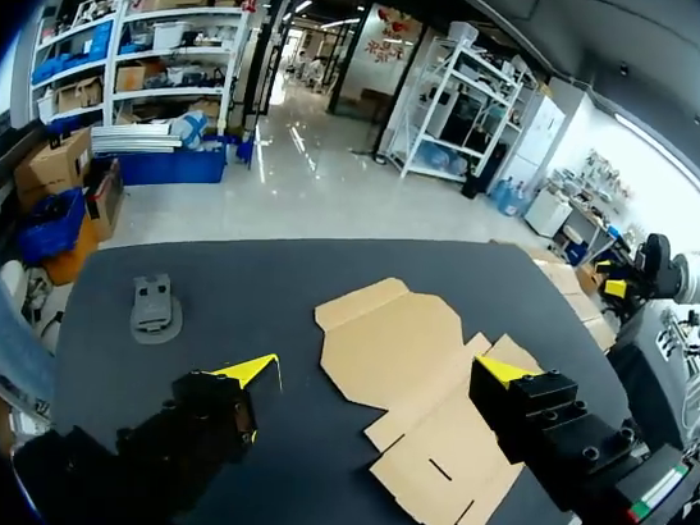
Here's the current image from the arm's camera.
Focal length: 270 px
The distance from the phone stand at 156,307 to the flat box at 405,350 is one foot.
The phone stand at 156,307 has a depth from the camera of one foot.
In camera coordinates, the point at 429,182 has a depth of ten feet.
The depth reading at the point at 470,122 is nine feet.
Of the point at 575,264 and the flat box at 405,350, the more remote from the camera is the point at 575,264.
